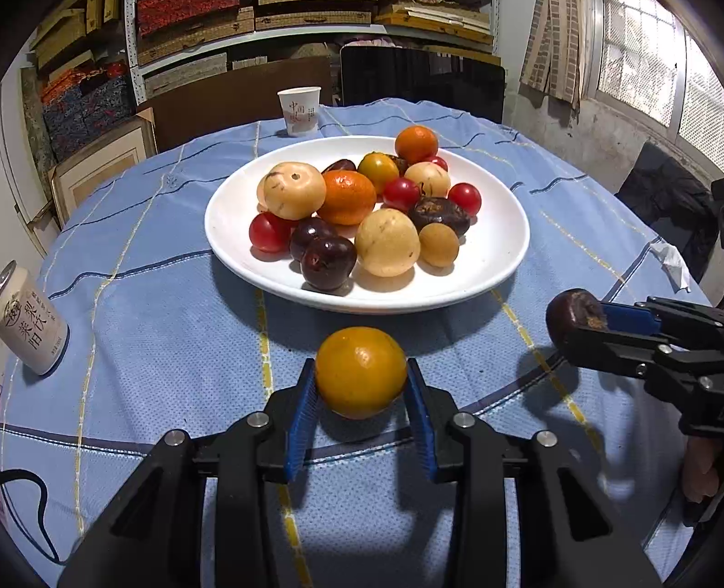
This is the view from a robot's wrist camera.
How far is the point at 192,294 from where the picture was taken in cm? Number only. 17.9
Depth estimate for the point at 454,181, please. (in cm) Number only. 26.5
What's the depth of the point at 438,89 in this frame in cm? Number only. 113.5
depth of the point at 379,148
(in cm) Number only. 29.2
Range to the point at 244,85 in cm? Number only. 89.2
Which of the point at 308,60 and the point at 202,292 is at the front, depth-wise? point at 202,292
